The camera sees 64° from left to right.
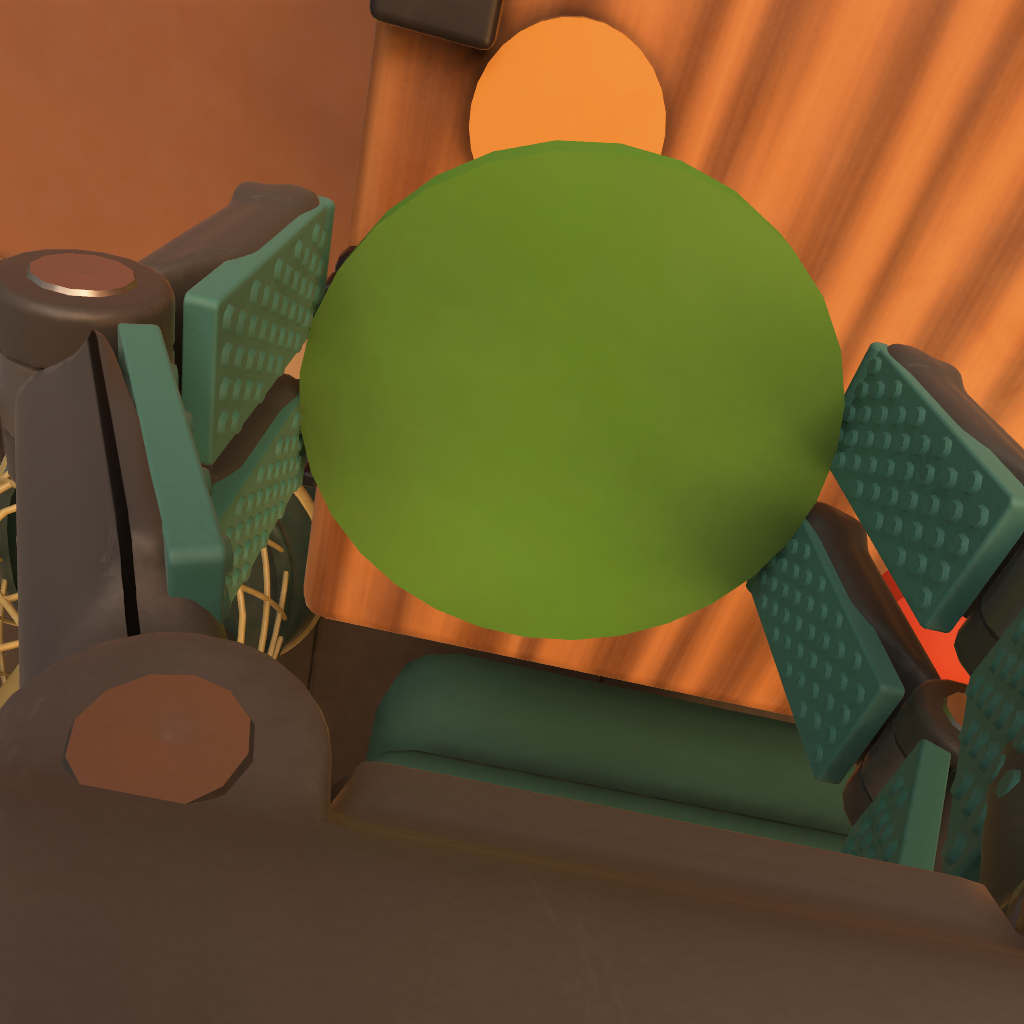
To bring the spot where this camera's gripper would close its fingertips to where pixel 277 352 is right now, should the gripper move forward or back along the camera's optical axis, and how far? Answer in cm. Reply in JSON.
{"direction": "back", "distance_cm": 1.9}

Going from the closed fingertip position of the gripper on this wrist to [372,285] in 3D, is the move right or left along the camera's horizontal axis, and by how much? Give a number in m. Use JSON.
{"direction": "left", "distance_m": 0.029}

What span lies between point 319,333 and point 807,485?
3.19 inches

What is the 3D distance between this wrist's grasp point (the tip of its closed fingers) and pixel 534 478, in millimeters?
10

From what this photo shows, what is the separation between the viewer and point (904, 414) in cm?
11.5

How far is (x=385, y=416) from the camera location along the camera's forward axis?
5.16 inches

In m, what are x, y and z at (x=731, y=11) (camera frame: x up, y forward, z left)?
(0.218, 0.358, -0.096)

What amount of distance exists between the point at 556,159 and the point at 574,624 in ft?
0.266

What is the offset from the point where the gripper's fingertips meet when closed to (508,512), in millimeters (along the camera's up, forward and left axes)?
(-10, 11, 9)

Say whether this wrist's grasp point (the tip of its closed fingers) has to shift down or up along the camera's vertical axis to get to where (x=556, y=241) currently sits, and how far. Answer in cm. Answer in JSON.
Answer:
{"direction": "up", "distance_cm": 2.8}

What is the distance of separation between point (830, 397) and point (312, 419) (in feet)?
0.266

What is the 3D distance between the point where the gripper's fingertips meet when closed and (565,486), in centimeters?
1.0

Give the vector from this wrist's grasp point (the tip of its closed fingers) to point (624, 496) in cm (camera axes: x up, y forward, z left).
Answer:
(-0.8, 0.8, -1.0)

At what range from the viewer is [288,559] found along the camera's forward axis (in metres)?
1.289

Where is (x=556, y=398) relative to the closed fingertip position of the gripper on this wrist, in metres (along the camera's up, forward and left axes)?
(0.008, -0.001, 0.002)

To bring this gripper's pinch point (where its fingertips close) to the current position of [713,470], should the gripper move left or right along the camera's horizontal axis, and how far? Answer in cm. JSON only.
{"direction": "right", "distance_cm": 2.4}

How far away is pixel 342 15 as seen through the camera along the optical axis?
1061 mm

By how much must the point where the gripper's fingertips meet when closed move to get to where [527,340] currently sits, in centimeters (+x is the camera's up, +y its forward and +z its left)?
(1.5, -0.6, 0.6)

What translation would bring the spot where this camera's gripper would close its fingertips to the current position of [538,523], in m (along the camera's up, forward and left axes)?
(-0.012, 0.012, 0.004)

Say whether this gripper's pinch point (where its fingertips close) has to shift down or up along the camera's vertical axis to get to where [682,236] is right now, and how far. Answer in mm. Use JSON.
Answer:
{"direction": "up", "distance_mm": 28}
